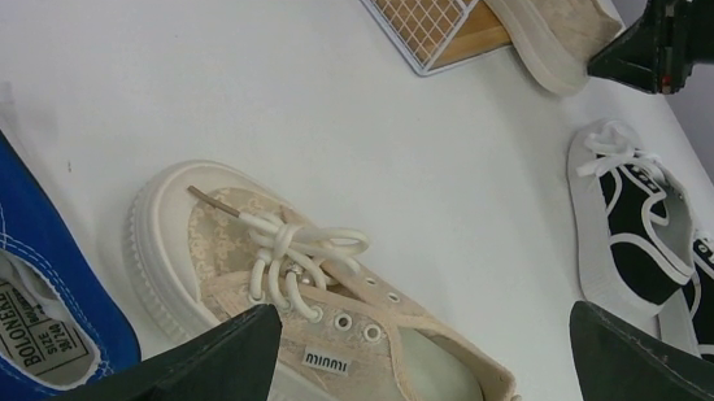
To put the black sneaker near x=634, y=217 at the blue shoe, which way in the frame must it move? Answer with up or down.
down

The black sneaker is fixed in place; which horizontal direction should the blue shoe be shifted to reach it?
right

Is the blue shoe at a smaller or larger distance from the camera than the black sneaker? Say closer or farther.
closer

